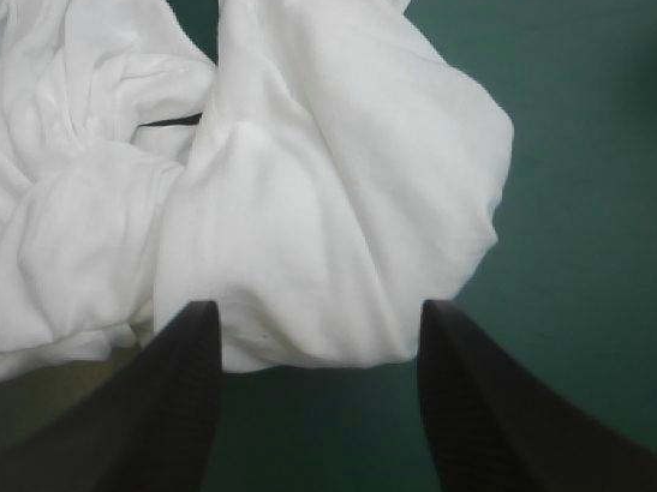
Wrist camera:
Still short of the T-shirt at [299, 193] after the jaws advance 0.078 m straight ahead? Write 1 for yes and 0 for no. 1
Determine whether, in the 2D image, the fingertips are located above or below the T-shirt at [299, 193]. The fingertips appear below the T-shirt at [299, 193] in the 2D image.
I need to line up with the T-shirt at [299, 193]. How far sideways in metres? For the T-shirt at [299, 193]: 0.008 m to the left.
